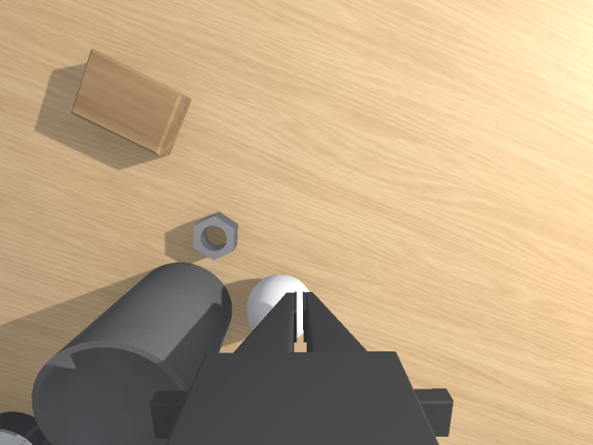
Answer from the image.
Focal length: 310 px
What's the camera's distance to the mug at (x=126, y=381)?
18.6 cm

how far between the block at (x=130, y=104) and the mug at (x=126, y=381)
16.1 cm

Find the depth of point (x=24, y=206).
20.5 cm

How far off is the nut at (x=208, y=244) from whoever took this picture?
20.6 cm

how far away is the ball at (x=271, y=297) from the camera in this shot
18.3 cm

